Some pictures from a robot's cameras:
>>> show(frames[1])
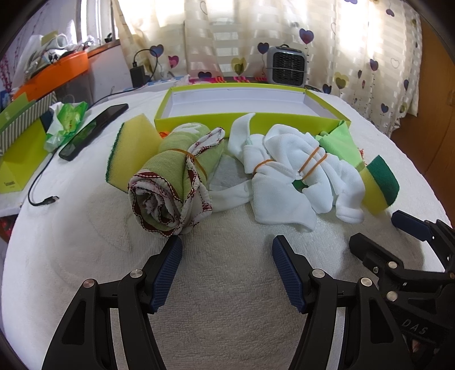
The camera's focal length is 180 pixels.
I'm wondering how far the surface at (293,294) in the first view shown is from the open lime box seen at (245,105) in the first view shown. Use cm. approximately 28.7 cm
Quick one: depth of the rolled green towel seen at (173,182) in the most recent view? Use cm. approximately 10.5 cm
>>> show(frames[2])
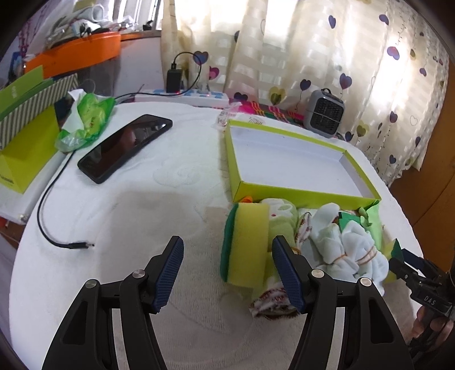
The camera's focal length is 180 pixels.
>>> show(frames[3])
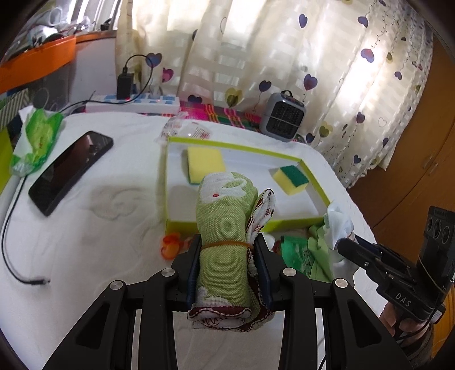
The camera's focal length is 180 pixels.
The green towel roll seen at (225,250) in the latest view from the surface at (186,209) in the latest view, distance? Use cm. approximately 13.5 cm
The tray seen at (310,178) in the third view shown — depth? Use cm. approximately 32.9 cm
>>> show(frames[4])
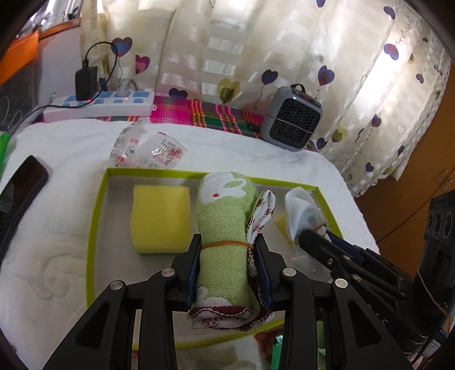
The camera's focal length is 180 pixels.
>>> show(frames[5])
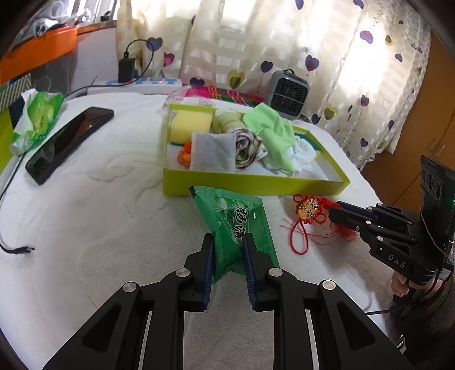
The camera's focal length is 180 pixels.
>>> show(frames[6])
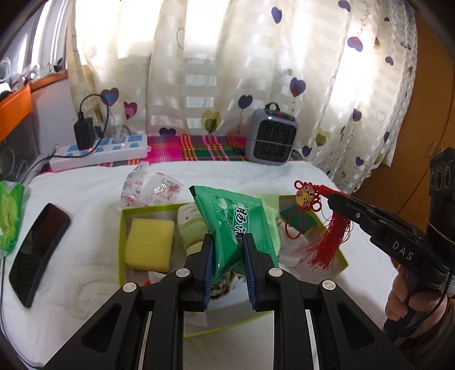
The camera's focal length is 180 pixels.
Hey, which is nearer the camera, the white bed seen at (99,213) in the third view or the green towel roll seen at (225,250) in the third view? the green towel roll
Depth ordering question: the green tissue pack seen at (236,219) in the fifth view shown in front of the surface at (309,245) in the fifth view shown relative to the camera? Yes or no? yes
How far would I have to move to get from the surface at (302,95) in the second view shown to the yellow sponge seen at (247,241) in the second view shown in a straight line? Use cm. approximately 58.0 cm
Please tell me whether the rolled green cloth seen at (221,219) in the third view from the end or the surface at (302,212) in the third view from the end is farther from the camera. the surface at (302,212) in the third view from the end
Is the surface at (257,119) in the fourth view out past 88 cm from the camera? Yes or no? no
